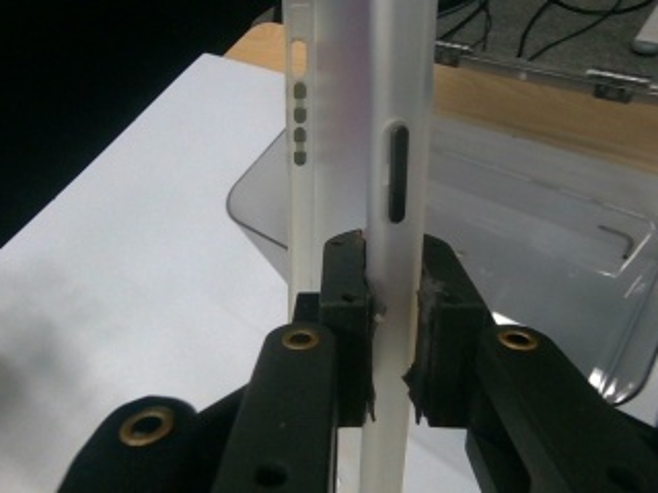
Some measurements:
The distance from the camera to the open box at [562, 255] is 0.296 m.
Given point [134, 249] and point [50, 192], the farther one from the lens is point [50, 192].
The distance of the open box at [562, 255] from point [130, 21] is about 0.674 m.
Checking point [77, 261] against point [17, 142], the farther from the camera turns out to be point [17, 142].
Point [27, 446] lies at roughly 0.340 m from the camera.
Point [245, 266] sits 0.370 m from the camera.
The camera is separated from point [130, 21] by 0.664 m.
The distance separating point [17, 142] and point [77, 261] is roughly 0.273 m.
